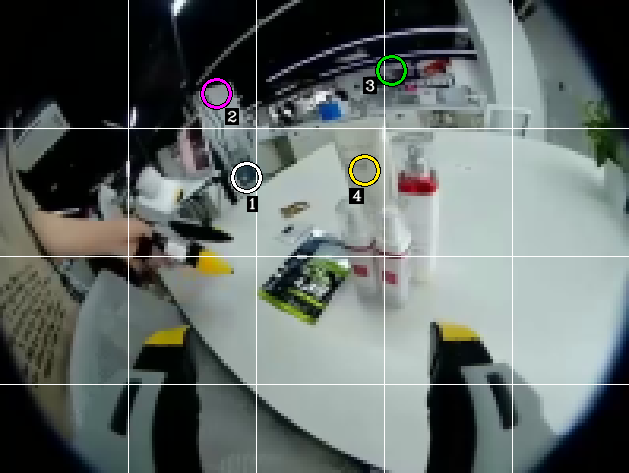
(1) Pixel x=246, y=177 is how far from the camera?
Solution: 367 cm
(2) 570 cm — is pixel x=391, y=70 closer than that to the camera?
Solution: yes
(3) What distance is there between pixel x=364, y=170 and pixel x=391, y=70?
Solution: 529 cm
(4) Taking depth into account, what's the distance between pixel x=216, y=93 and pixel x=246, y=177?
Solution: 208 cm
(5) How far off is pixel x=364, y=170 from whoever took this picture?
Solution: 19 cm
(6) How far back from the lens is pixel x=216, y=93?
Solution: 325 cm
